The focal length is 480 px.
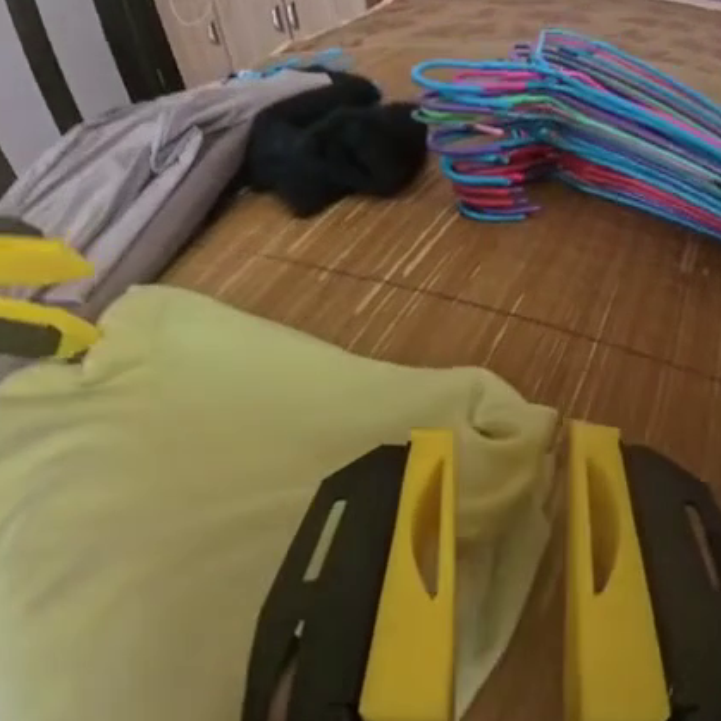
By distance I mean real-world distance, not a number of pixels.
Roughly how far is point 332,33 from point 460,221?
49.80 inches

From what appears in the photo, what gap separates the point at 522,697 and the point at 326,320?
0.315 metres

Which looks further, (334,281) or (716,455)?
(334,281)

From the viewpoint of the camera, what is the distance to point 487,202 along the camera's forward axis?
43.8 centimetres

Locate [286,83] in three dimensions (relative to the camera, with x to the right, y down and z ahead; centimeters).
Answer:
(-12.9, -40.1, 66.9)

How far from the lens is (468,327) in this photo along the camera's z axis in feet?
1.204

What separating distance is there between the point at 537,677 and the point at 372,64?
113.2 cm

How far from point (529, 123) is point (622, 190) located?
11.9 cm

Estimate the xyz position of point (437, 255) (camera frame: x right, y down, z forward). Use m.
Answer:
(0.067, -0.096, 0.436)

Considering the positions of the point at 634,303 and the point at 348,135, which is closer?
the point at 634,303

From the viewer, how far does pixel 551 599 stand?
0.721 feet

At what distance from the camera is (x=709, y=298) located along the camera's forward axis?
0.329 metres

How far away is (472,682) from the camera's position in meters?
0.192

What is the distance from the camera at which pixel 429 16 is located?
130.9cm

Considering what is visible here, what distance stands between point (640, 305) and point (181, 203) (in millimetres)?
507

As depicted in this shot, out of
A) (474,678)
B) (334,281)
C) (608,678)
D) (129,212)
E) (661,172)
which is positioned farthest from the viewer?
(129,212)

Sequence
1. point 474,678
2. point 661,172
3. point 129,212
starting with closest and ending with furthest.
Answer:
point 474,678 < point 661,172 < point 129,212

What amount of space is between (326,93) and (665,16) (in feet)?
4.092

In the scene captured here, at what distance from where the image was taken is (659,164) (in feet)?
1.095

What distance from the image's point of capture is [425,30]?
1.171 metres

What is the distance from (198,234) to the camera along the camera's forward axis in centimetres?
57.9

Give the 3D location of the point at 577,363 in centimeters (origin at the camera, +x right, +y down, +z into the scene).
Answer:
(15.2, 0.0, 31.9)

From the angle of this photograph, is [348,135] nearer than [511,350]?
No
